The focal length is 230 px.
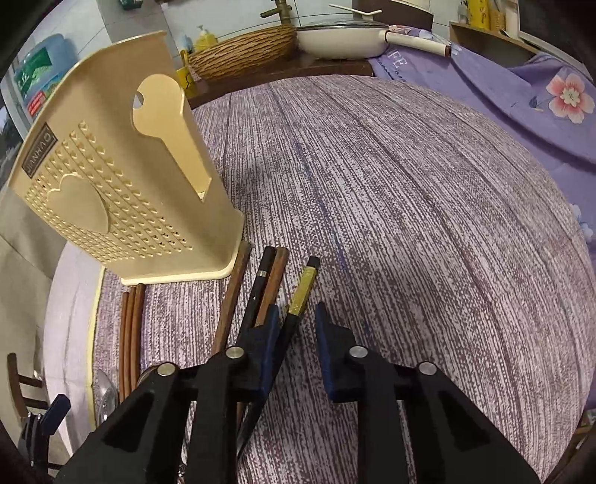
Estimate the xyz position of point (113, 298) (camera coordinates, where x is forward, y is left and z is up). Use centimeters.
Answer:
(16.6, 17.9, -4.7)

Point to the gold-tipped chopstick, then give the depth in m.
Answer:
(303, 293), 0.134 m

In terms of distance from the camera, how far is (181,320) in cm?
14.2

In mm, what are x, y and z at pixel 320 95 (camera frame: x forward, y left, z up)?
(312, -37, 255)

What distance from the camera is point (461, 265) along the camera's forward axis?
0.124m

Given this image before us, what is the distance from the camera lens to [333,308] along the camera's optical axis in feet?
0.420

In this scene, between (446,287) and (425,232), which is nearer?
(446,287)

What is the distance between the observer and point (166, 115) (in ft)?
0.330

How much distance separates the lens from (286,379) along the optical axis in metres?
0.111

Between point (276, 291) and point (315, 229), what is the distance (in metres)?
0.053

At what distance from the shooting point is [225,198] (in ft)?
0.502

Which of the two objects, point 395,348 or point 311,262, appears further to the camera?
point 311,262

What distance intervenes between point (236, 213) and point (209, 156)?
0.051 meters

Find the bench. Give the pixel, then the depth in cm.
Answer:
(428, 223), 14.5 cm

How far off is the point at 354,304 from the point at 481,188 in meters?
0.162

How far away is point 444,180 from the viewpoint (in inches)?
6.51

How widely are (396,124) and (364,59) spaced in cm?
45.7

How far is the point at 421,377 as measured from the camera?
0.197 feet

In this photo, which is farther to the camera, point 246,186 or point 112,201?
point 246,186

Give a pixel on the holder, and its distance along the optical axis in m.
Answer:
(111, 193), 0.081 m
